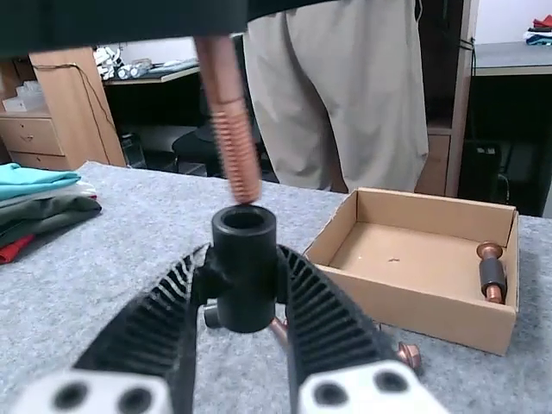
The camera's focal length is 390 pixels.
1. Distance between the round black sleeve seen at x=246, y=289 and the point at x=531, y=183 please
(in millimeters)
1698
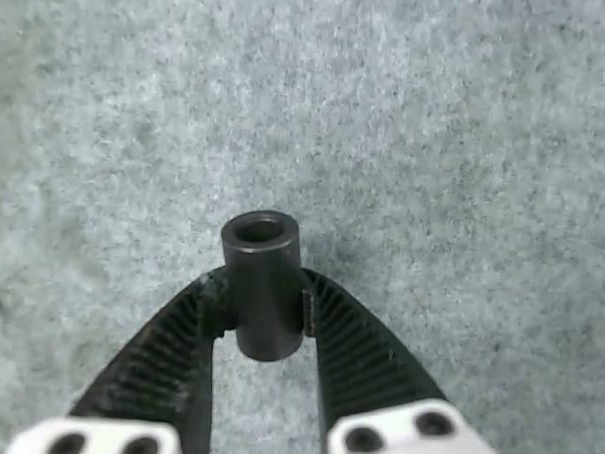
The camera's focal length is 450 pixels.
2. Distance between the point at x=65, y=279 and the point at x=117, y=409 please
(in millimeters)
68
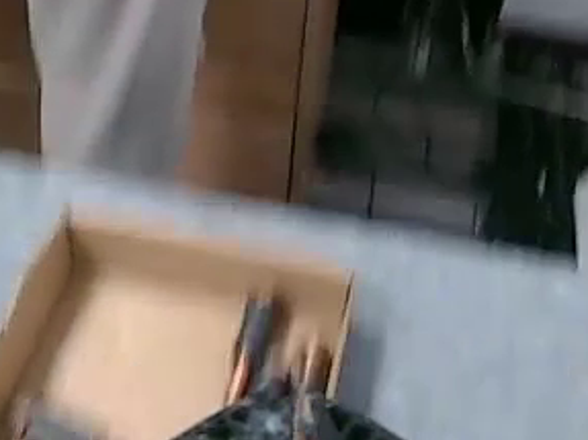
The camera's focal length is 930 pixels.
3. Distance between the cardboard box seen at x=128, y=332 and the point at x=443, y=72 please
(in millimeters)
1218
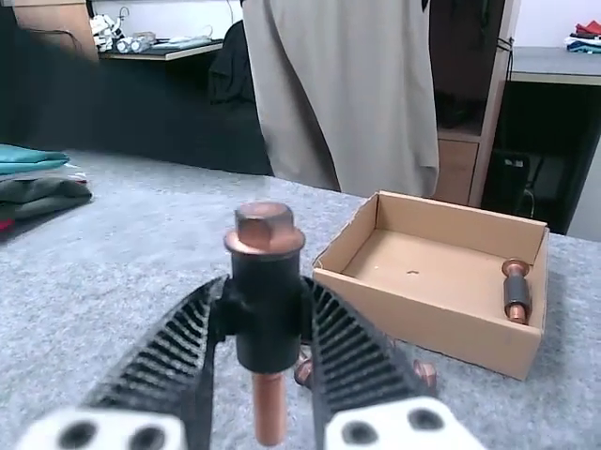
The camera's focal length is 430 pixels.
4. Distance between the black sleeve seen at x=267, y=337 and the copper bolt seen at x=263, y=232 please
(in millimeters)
32
